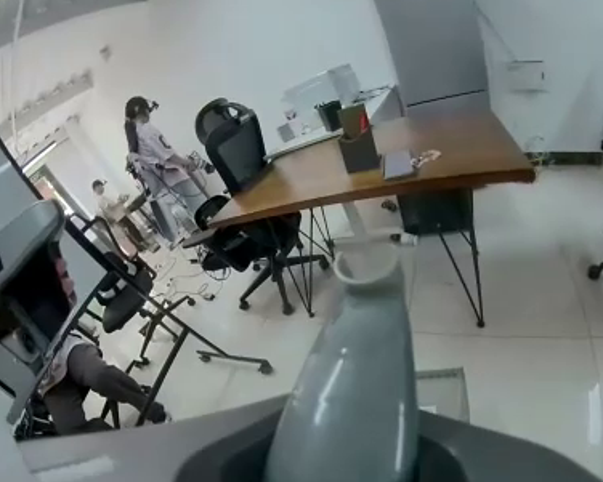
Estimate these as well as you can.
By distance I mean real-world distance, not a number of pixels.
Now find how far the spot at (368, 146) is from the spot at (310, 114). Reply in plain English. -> Going straight from the spot at (310, 114) to the spot at (368, 146) covers 88.8 cm.
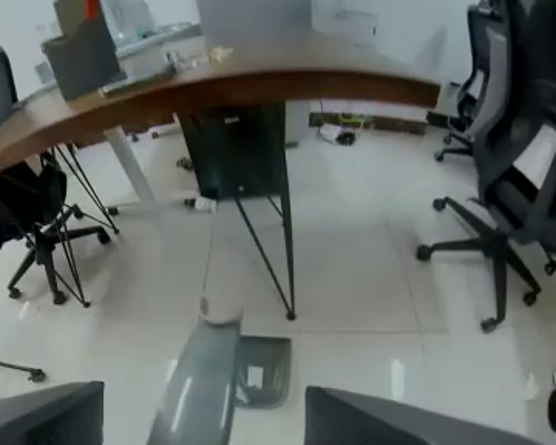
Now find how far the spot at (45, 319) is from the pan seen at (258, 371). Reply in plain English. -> Going straight from the pan seen at (258, 371) to the spot at (45, 319) covers 99.3 cm.
